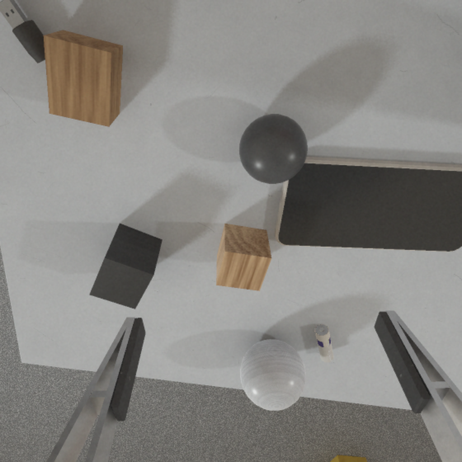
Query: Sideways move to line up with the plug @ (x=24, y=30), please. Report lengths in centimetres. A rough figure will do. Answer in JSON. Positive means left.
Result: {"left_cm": 12}
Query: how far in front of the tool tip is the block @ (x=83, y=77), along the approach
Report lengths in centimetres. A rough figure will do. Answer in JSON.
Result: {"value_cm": 12}
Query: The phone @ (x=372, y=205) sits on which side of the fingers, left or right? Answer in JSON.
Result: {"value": "right"}
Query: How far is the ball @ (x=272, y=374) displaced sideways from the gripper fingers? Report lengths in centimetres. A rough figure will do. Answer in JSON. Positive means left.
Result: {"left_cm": -3}
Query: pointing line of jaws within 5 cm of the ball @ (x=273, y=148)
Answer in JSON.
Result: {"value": true}
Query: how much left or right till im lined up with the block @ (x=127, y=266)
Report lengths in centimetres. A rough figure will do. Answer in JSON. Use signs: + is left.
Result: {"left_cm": 8}
